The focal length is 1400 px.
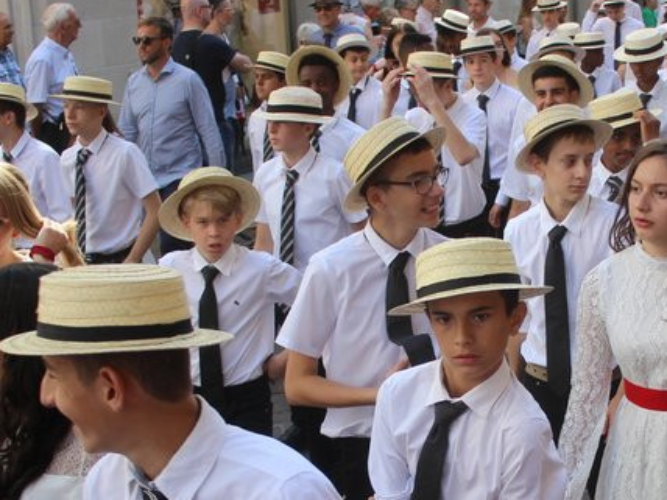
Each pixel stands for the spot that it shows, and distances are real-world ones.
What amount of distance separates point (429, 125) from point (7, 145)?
277 cm

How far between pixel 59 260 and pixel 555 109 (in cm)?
223

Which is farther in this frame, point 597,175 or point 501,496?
point 597,175

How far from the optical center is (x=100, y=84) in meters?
8.58

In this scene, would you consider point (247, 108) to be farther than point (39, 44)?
Yes

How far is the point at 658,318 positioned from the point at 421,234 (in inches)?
53.1

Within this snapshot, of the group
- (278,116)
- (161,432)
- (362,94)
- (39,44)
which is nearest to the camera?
(161,432)

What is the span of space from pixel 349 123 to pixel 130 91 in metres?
2.80

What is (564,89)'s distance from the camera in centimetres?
832

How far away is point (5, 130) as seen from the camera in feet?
28.6

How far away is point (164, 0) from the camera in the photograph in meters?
18.5

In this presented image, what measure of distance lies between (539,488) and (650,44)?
621 centimetres

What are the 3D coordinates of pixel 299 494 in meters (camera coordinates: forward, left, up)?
(2.69, 0.06, -0.47)

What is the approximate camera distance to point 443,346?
3885 mm

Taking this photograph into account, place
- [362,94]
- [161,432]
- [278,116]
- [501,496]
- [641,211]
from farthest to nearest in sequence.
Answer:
[362,94], [278,116], [641,211], [501,496], [161,432]

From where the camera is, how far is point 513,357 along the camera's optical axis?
530cm

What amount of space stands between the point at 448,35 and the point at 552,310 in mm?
8864

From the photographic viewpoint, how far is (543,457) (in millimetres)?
3781

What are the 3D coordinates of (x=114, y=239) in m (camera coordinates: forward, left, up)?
(8.61, 1.29, 0.06)

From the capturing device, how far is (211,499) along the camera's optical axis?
2.76m

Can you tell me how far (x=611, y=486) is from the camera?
179 inches

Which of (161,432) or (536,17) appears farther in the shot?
(536,17)

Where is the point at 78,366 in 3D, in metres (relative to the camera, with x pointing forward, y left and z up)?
(2.81, 0.49, -0.23)
